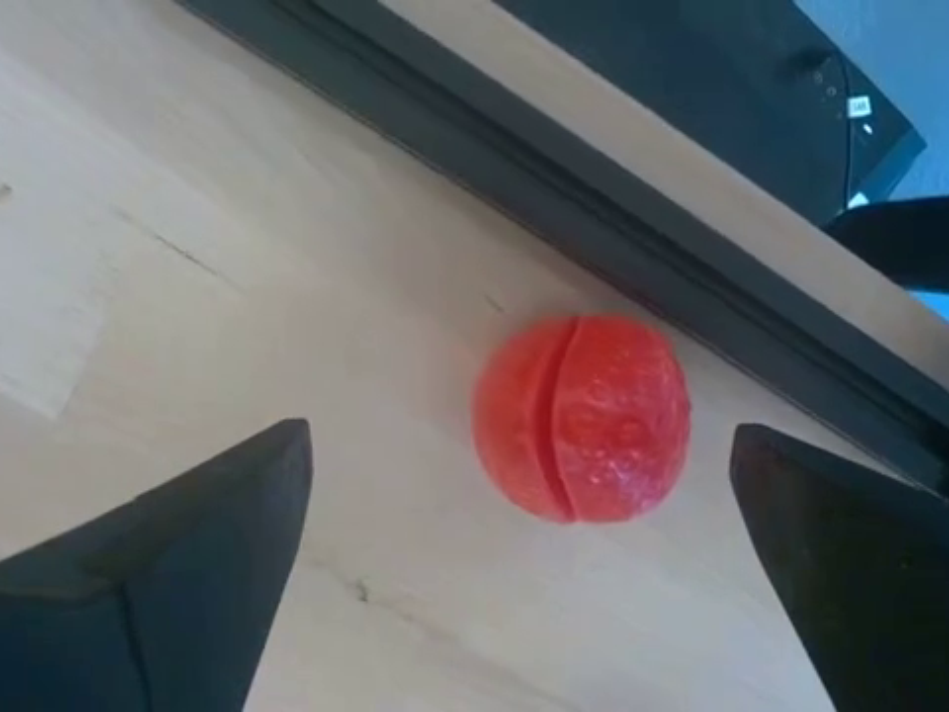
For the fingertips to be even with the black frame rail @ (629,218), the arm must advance 3.5 cm.
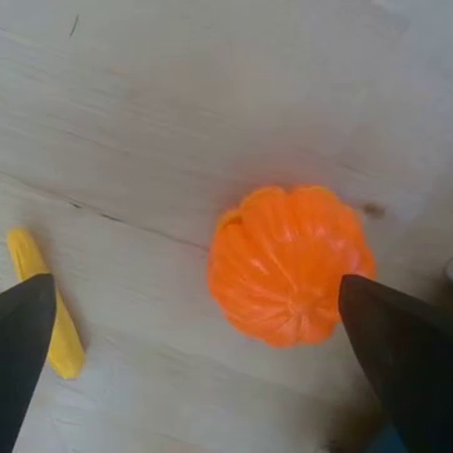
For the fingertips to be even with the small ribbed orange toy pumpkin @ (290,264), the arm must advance 1.1 cm.
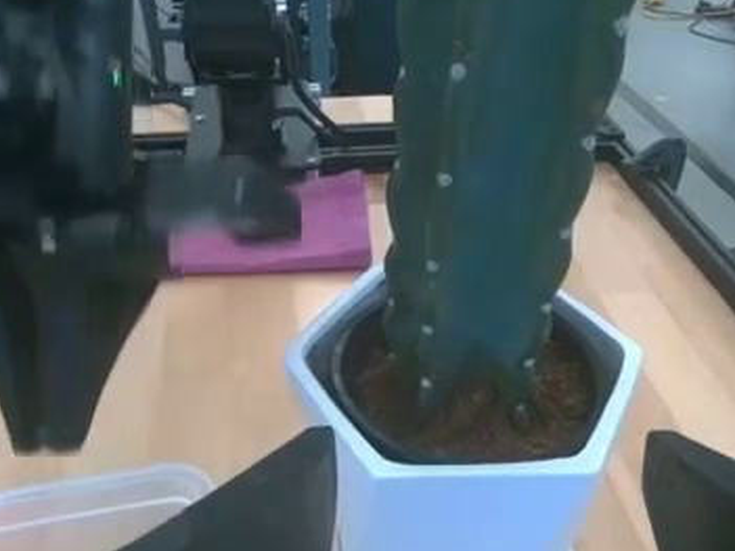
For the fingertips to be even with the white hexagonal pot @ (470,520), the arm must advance 11.9 cm.
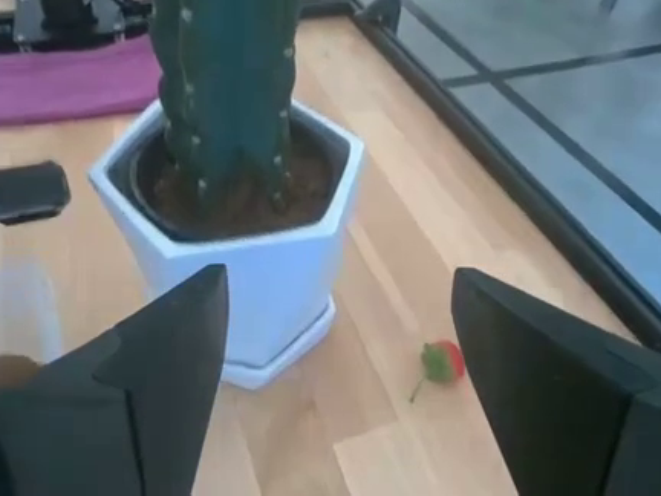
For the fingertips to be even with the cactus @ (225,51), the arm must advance 10.6 cm.
